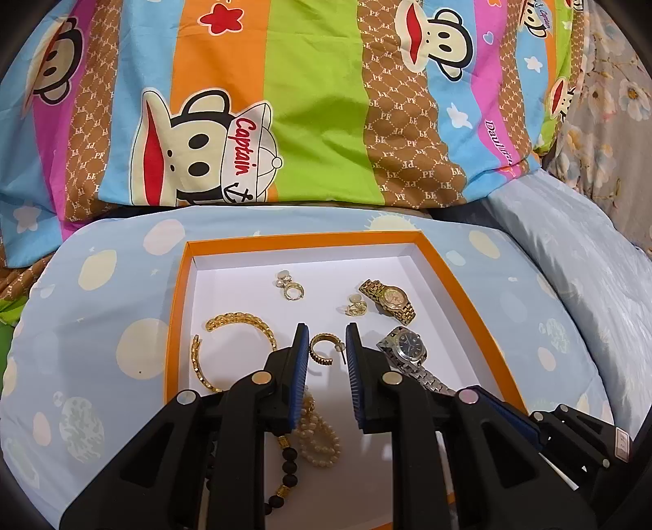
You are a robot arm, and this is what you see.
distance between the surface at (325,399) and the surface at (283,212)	18.6 cm.
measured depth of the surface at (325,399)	13.8 cm.
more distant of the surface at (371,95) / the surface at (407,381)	The surface at (371,95).
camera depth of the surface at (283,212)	25.6 cm.
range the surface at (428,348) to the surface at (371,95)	34.1 cm.
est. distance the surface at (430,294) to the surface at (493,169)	33.7 cm.
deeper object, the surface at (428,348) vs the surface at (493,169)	The surface at (493,169).
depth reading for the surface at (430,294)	20.9 cm.
